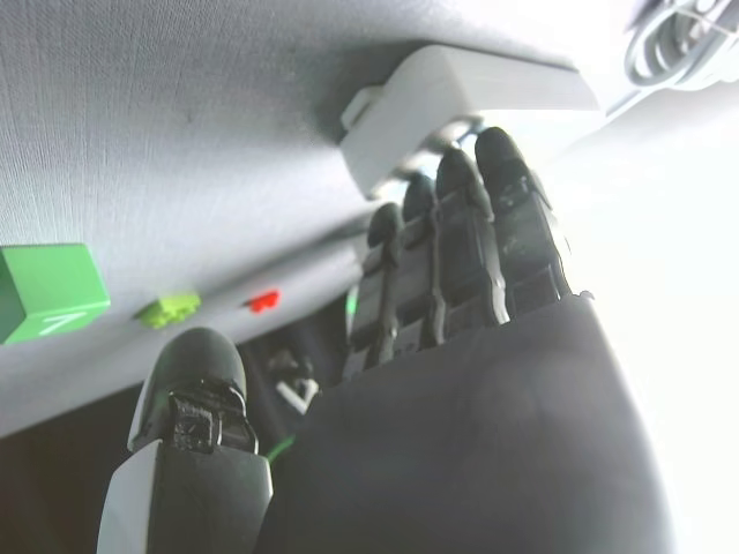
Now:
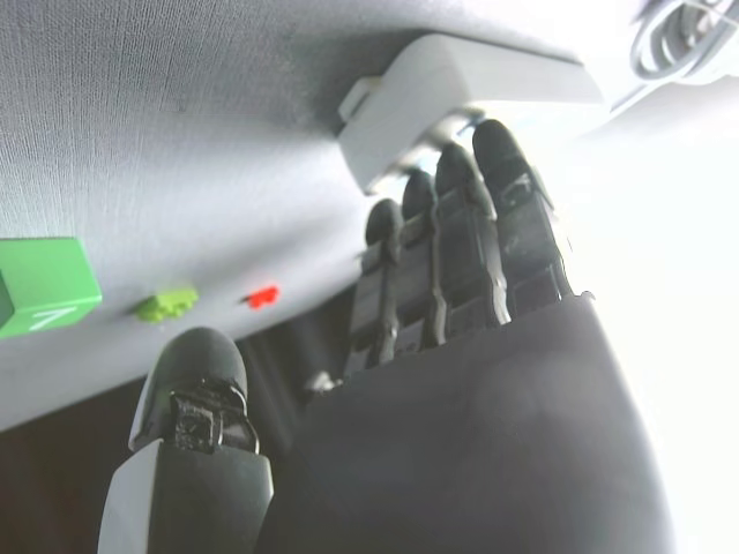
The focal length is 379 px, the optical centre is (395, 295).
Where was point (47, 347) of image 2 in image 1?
[52, 352]
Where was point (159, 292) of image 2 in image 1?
[163, 297]
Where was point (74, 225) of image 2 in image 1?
[83, 232]
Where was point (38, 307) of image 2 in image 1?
[48, 312]
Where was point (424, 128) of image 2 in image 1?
[425, 135]
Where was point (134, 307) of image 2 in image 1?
[139, 312]
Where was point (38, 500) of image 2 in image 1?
[40, 505]
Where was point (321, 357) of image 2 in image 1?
[320, 359]
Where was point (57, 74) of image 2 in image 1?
[72, 87]
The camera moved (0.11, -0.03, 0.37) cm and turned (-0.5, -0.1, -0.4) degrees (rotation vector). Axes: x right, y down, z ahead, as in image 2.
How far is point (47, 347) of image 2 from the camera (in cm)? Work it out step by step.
Same point in image 1: (52, 352)
Lens distortion: small
Without the rotation = (52, 352) rotated by (0.5, 0.1, 0.4) degrees = (53, 346)
Shift in x = 53 − 47 = 6 px, too small to triangulate
Estimated depth ≈ 27.4 cm
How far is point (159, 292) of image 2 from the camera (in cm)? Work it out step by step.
Same point in image 1: (163, 297)
Lens distortion: small
Without the rotation = (163, 297) rotated by (0.5, 0.1, 0.4) degrees = (164, 292)
Shift in x = 164 − 159 = 5 px, too small to triangulate
Estimated depth ≈ 27.7 cm
